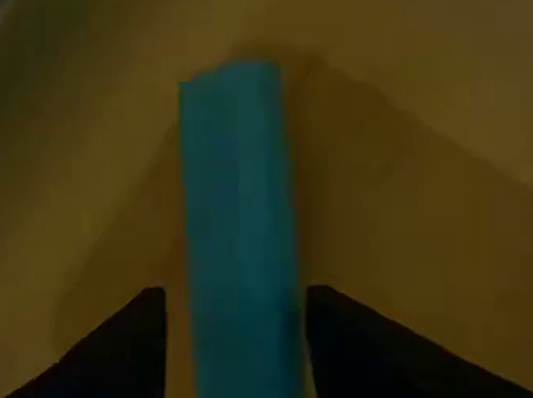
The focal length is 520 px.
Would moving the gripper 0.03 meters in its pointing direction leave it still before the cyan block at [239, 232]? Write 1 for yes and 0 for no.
0
